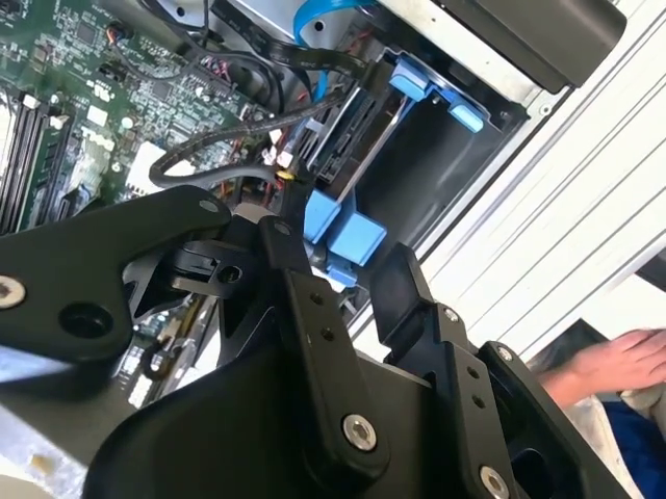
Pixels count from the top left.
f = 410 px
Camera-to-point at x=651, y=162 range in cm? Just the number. 35
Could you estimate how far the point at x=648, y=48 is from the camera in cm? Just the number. 31
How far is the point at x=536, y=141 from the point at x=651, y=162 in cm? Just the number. 11
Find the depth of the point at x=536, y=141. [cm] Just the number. 35
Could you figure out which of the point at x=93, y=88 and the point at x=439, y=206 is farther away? point at x=93, y=88
